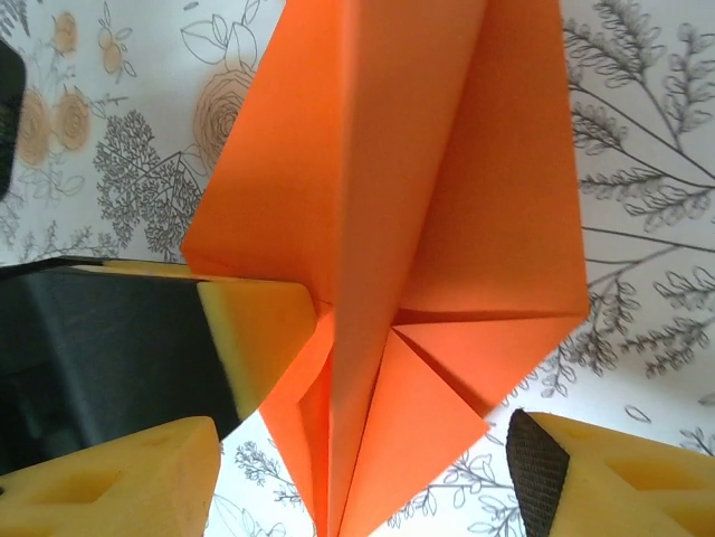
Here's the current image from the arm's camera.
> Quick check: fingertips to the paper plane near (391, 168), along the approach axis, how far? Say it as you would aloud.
four centimetres
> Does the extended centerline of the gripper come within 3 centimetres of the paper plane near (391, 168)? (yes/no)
no
